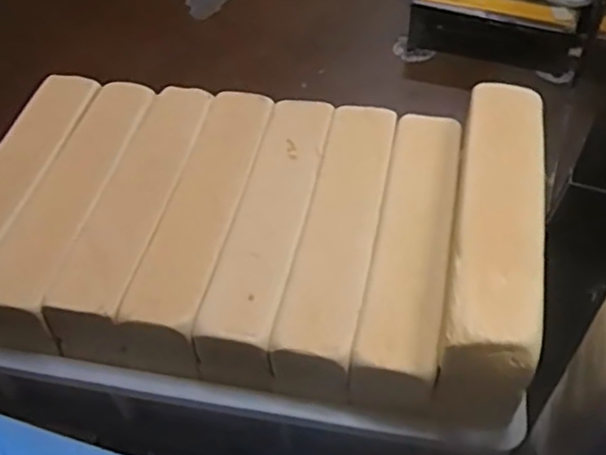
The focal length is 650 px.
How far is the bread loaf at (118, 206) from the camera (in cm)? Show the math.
Edges: (175, 86), (63, 354)
True size ≈ 33.5 cm
Size in the image = √((175 − 63)² + (354 − 86)²) = 290 px
Distance = focal length × true size ÷ size in the image = 650 × 33.5 ÷ 290 = 75.1 cm
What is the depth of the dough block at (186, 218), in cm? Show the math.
Edges: (228, 92), (150, 370)
True size ≈ 33.0 cm
Size in the image = √((228 − 150)² + (370 − 92)²) = 289 px
Distance = focal length × true size ÷ size in the image = 650 × 33.0 ÷ 289 = 74.2 cm
